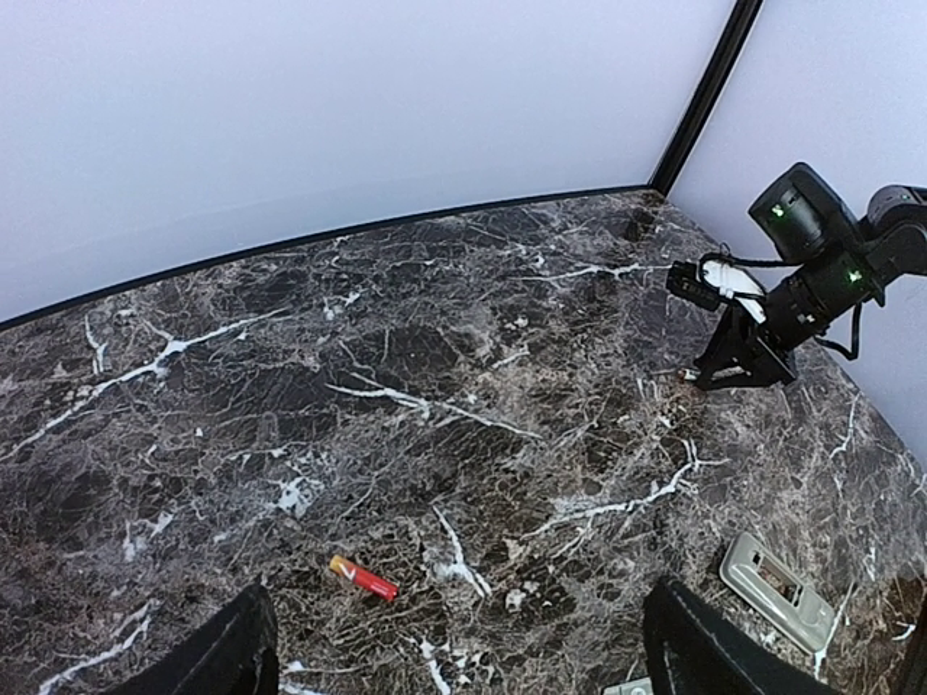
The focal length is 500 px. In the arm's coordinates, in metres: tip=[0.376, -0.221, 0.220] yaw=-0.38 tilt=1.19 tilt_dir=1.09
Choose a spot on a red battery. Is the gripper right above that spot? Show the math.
Red battery: at (339, 565)
Where the gripper would land: (377, 684)
Offset right in the picture ≈ -0.028 m
Offset up in the picture ≈ 0.071 m
Picture right, in the arm's axes = (cos(yaw), sin(yaw)) = (cos(-0.38), sin(-0.38)) = (0.929, -0.371)
Picture up, in the arm's axes = (-sin(yaw), cos(yaw)) = (0.371, 0.929)
Move = offset right × picture right + offset up × picture up = -0.028 × (0.929, -0.371) + 0.071 × (0.371, 0.929) = (0.000, 0.076) m
New position = tip + move = (0.376, -0.221) + (0.000, 0.076) = (0.376, -0.145) m
Distance to move = √(0.000² + 0.076²) = 0.076 m
Lined up (within 0.02 m)? 0.076 ≥ 0.02, so no
